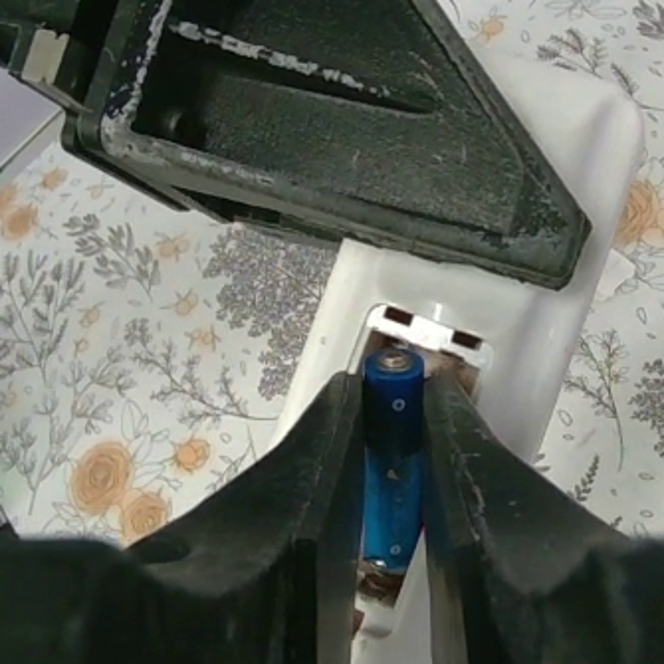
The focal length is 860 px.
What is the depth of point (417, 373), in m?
0.14
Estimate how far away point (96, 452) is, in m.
0.47
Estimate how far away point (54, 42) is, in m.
0.14
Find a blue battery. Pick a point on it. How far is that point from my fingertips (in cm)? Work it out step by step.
Where the fingertips would meet: pixel (391, 393), depth ≈ 14.9 cm
Blue battery: pixel (391, 466), depth ≈ 14.5 cm
Ahead = object depth - fingertip depth = 14.5 - 14.9 = -0.4 cm
Right of the fingertips ≈ 0.0 cm
Down from the fingertips ≈ 1.2 cm
Distance = √(ahead² + right² + down²) = √((-0.4)² + 0.0² + 1.2²) = 1.3 cm
